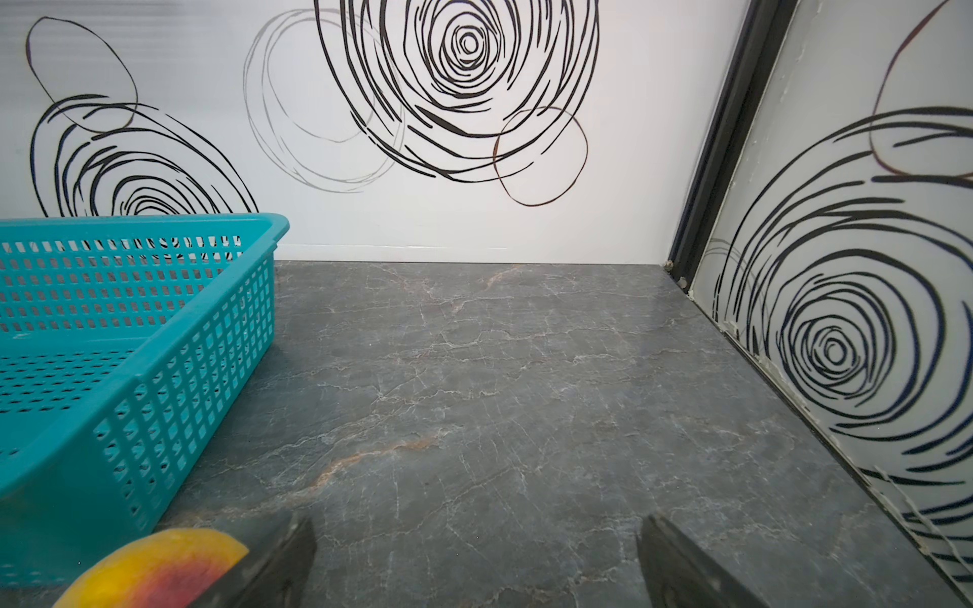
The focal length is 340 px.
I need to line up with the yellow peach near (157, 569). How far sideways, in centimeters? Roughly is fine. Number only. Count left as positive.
11
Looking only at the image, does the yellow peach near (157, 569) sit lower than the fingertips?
yes
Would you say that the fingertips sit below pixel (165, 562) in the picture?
no
